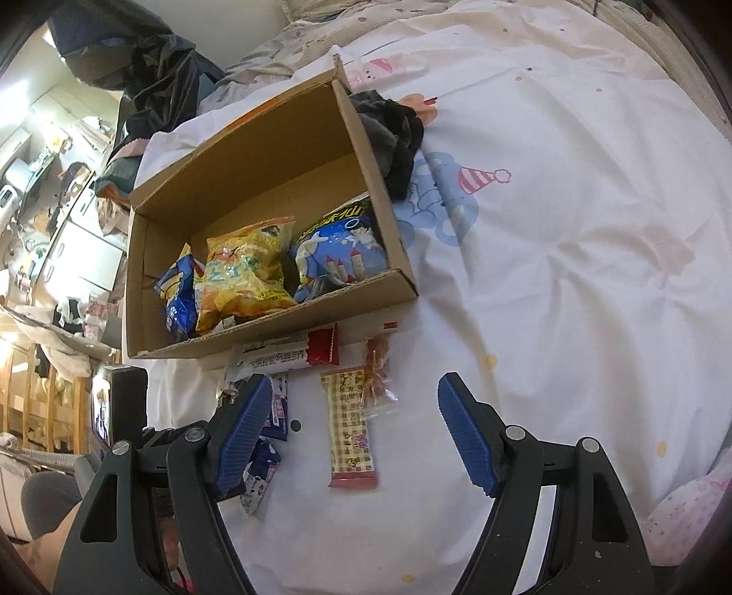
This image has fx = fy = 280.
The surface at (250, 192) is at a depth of 29.5 centimeters.
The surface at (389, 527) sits 15.3 centimeters from the camera.
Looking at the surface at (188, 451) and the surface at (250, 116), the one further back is the surface at (250, 116).
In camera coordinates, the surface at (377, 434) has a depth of 18.8 centimeters.
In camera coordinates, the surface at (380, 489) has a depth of 16.9 centimeters.
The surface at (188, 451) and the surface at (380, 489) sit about 15.4 centimeters from each other.
